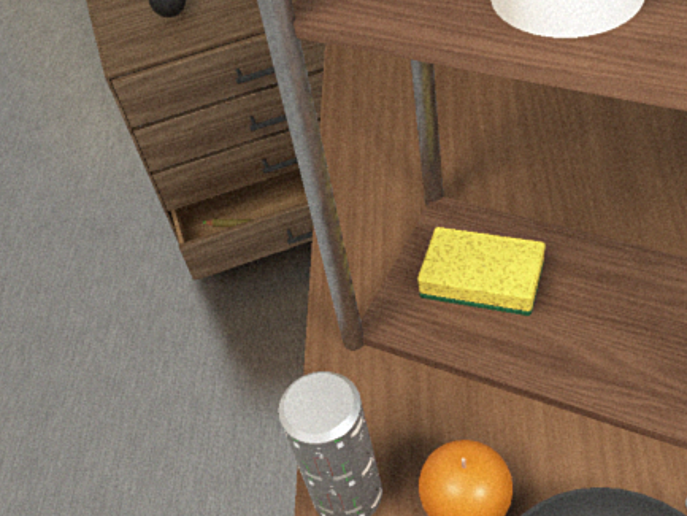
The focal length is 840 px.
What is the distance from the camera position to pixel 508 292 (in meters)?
0.689

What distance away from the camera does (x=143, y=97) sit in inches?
59.16

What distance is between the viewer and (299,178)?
73.34 inches

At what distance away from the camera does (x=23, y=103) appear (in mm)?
2399

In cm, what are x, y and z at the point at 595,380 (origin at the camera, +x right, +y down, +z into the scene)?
(19.9, 9.6, 65.2)

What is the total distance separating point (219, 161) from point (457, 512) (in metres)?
1.193

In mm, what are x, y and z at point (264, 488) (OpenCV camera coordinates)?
(-143, 415, 1505)

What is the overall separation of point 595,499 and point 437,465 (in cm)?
11.1

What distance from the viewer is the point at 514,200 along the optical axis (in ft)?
2.646

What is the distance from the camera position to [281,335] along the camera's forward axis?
1728 mm

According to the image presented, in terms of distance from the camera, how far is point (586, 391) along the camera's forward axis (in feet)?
2.121

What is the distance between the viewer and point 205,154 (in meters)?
1.642

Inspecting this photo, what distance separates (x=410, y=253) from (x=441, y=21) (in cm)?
32.7

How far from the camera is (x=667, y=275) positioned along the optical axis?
0.709 metres

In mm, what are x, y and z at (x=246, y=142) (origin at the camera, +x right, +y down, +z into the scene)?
(-187, -224, 1650)
